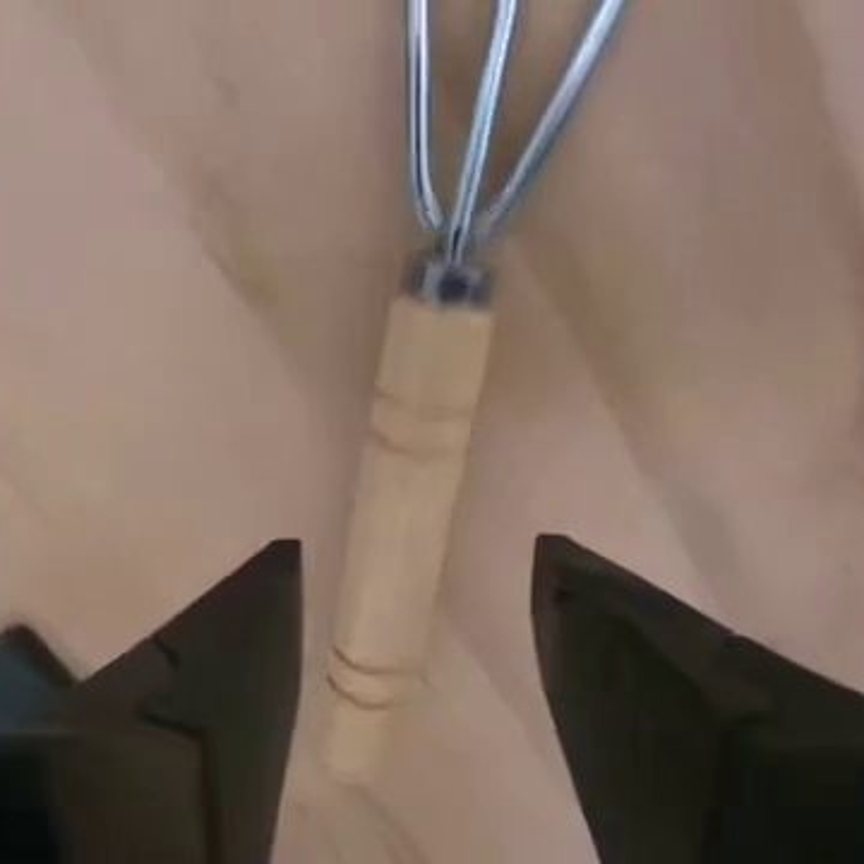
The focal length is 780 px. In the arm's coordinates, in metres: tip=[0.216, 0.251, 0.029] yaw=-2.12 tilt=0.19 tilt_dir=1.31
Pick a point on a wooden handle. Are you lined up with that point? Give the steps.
Wooden handle: at (438, 334)
Spot straight below the gripper: (437, 497)
Gap right in the picture ≈ -0.001 m
Gap up in the picture ≈ 0.026 m
Picture right, in the arm's axes = (cos(yaw), sin(yaw)) = (cos(-2.12), sin(-2.12)) = (-0.522, -0.853)
Picture up, in the arm's axes = (-sin(yaw), cos(yaw)) = (0.853, -0.522)
Move = gap right × picture right + gap up × picture up = -0.001 × (-0.522, -0.853) + 0.026 × (0.853, -0.522) = (0.023, -0.013) m
Goal = tip + move = (0.216, 0.251) + (0.023, -0.013) = (0.239, 0.238) m
Length of the move = √(0.023² + (-0.013)²) = 0.026 m
Lined up (within 0.02 m)? 0.026 ≥ 0.02, so no
